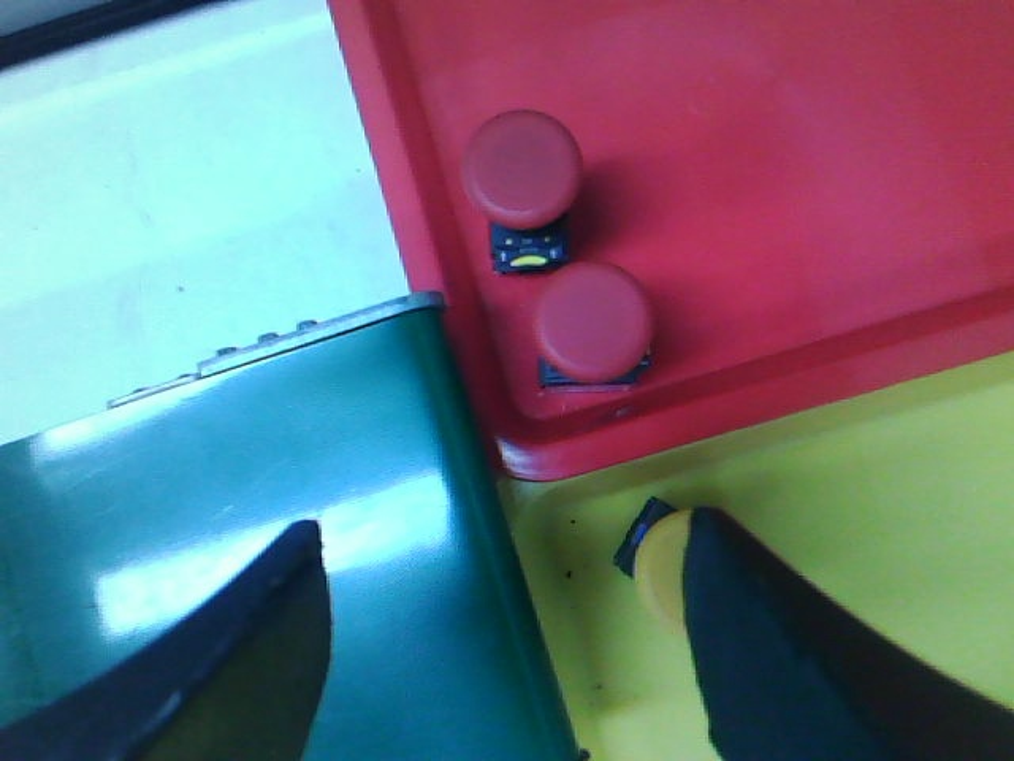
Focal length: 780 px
> Distance of the red tray from the lens (centimetres)?
31.7 cm
> Planning a pinch grasp: is the round red button at pixel [523, 157] narrower than the 2.2 cm finger gap? (Y/N)
N
